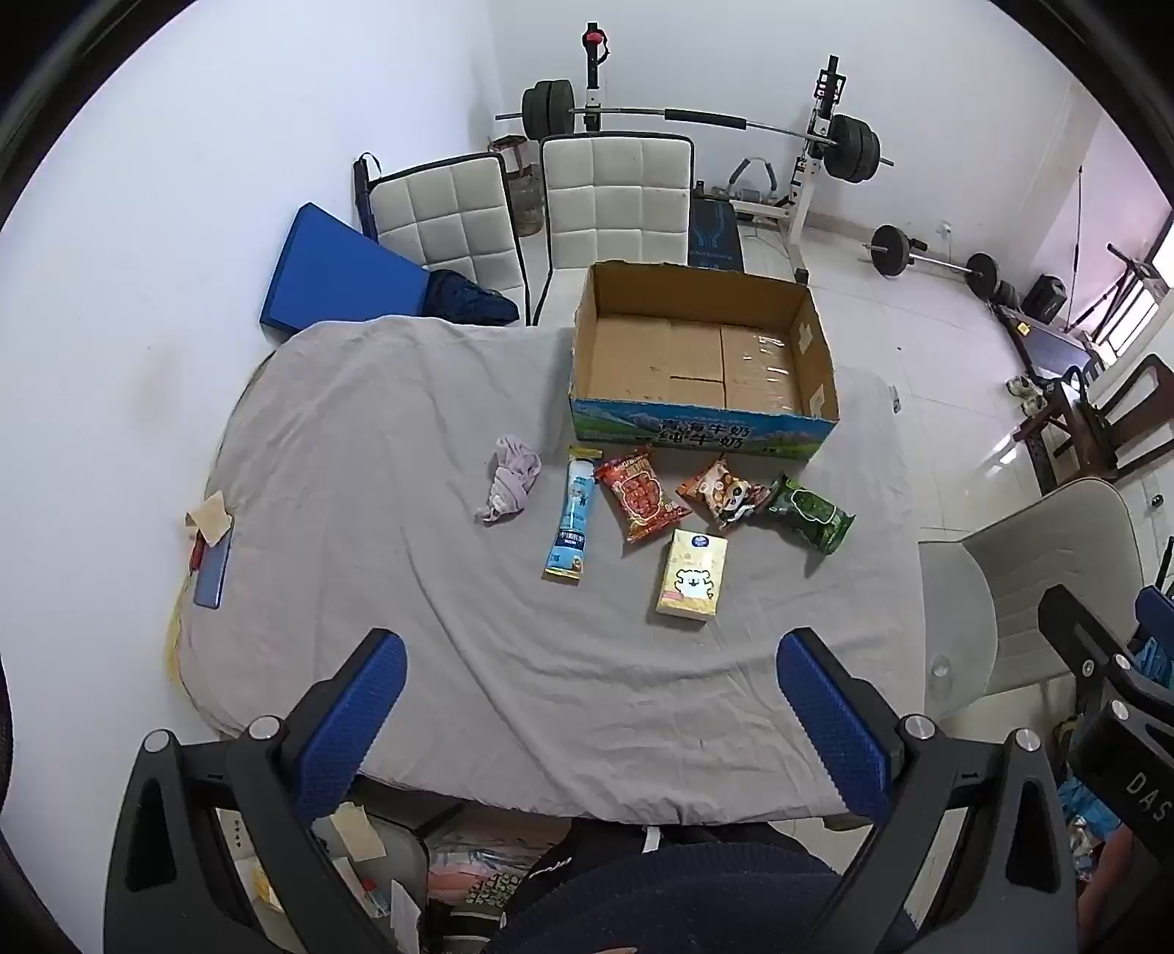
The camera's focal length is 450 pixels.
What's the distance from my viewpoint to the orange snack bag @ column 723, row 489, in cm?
roughly 53.8 centimetres
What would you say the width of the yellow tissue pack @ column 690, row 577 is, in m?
roughly 0.067 metres
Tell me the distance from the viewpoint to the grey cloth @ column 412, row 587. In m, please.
roughly 0.524 metres
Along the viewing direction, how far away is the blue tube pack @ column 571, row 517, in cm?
roughly 54.4 centimetres
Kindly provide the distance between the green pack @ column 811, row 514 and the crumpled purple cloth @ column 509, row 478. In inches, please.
roughly 14.6 inches
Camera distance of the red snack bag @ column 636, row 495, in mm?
roughly 544 millimetres
